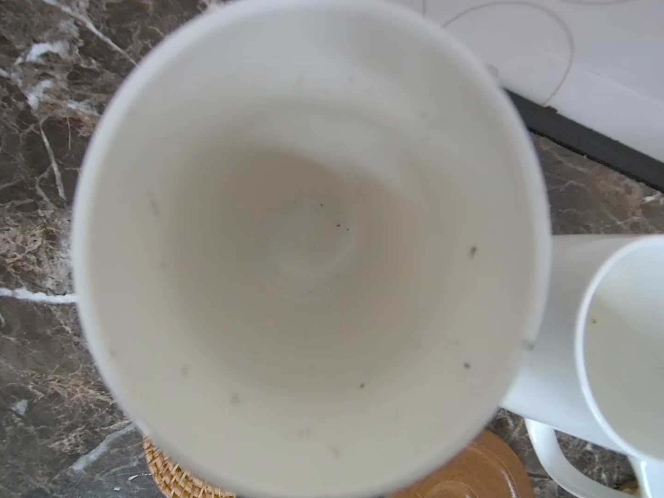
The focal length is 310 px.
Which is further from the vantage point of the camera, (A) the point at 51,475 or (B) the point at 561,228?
(B) the point at 561,228

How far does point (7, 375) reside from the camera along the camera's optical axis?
0.528 feet

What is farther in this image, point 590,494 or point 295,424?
point 590,494

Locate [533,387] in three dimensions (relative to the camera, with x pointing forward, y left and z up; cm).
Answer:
(14.0, -8.6, -5.6)

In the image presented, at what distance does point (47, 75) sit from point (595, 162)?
0.373 m

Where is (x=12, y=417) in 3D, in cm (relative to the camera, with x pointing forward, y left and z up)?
(16.0, 18.2, -9.0)

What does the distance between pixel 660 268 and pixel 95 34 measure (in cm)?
31.3

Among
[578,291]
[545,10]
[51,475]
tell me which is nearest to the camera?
[578,291]

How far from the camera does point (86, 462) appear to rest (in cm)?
16.5

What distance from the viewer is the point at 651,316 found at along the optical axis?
14.7 centimetres

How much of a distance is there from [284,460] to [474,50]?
0.277m

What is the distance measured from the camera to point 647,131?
26.3cm

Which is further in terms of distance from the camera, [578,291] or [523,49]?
[523,49]

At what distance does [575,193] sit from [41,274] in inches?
13.99

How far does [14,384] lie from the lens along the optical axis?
16.1 cm

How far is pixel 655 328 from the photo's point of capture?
0.148 metres

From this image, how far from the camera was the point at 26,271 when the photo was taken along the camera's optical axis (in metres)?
0.168

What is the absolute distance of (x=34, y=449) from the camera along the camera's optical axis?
0.160 metres

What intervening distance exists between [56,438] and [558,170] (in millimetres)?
362

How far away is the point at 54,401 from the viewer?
0.540ft

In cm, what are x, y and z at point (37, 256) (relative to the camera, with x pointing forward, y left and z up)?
(17.0, 17.4, -0.4)

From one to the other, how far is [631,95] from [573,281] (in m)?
0.201

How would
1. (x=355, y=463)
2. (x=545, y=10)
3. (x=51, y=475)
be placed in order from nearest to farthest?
1. (x=355, y=463)
2. (x=51, y=475)
3. (x=545, y=10)
